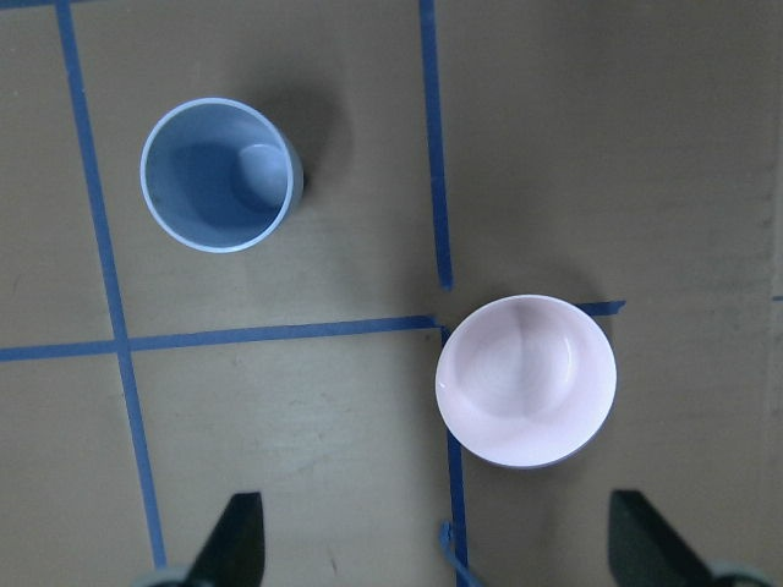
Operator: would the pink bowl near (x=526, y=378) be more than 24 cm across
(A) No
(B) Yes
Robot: (A) No
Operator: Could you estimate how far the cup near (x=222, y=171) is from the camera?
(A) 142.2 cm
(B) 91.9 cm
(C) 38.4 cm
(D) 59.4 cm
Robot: (C) 38.4 cm
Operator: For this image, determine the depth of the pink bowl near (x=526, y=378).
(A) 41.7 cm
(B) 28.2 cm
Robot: (A) 41.7 cm
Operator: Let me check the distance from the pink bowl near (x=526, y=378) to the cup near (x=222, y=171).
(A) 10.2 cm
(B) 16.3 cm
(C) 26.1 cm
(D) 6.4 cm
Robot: (C) 26.1 cm
